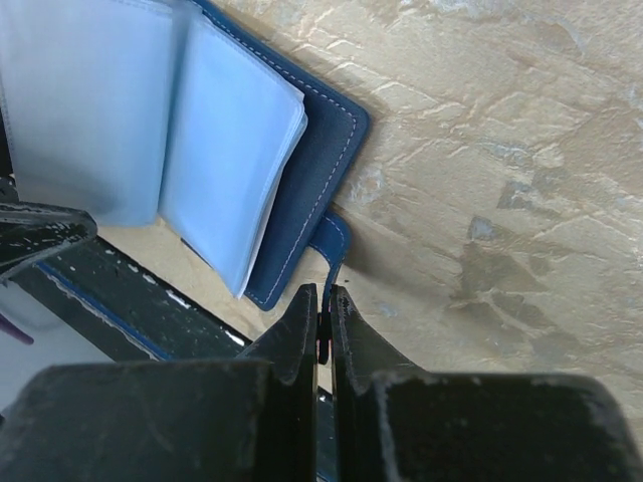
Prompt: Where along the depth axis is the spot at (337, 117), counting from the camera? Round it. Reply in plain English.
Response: Roughly 13 centimetres.

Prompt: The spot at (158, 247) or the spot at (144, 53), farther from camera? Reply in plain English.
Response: Looks like the spot at (158, 247).

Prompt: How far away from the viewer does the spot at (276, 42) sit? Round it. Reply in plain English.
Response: It's roughly 13 centimetres from the lens.

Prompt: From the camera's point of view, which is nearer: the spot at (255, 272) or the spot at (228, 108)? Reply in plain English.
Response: The spot at (228, 108), by the look of it.

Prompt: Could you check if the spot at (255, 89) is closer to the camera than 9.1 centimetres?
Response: No

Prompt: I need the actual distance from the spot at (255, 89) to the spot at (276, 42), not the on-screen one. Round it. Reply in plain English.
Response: Roughly 2 centimetres.

